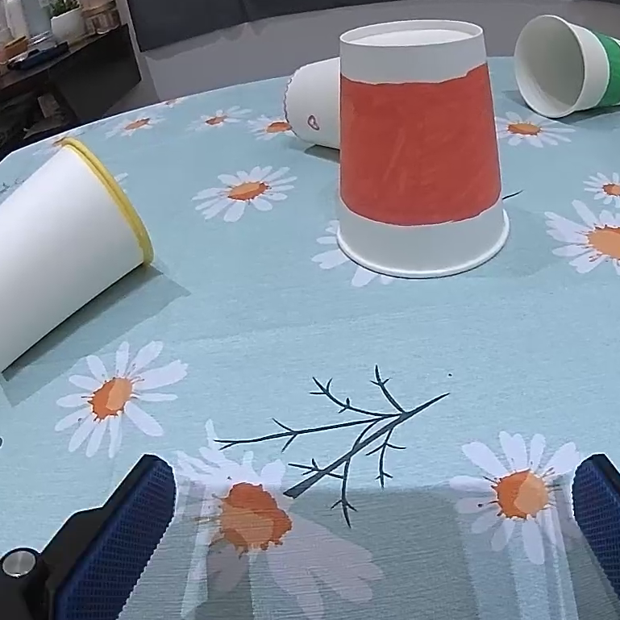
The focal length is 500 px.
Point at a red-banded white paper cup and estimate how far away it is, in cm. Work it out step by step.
Pixel: (419, 208)
Endpoints: (341, 148), (497, 148)
Size in pixels = 497 - 341 = 156 px
Physical size: about 5.9 cm
Distance from the camera = focal length * physical size / size in pixels = 500 * 5.9 / 156 = 18.9 cm
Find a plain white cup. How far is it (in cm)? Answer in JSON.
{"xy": [65, 233], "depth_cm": 16.7}
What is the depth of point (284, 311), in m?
0.189
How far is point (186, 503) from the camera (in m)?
0.131
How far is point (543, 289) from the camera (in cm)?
18.5
